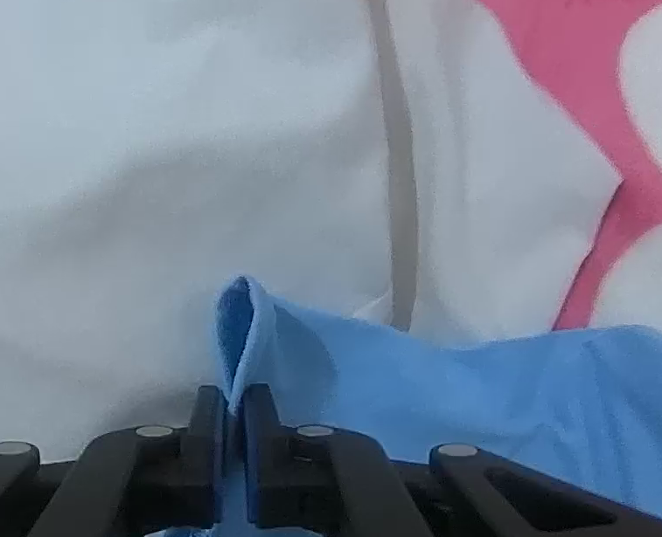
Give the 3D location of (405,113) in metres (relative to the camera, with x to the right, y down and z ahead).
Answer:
(0.022, -0.044, 0.183)

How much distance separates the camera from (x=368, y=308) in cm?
16.7

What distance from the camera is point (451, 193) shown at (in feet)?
0.615

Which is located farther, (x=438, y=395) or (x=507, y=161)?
(x=507, y=161)

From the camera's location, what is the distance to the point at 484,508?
7.3 cm

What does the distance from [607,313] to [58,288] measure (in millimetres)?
152

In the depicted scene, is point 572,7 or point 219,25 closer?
point 219,25

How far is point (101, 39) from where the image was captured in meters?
0.179

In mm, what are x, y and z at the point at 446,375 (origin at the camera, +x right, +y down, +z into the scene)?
(28, 26, 154)

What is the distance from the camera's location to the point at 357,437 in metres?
0.095

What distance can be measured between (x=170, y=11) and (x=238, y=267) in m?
0.079

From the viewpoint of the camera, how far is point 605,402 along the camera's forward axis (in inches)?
5.77

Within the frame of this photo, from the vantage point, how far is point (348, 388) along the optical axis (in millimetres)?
146

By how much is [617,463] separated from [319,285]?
0.087 metres

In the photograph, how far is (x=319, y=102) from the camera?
0.163 m

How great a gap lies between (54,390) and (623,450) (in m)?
0.137

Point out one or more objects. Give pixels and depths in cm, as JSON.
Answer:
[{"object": "white garment", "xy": [85, 146], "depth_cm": 16.1}]
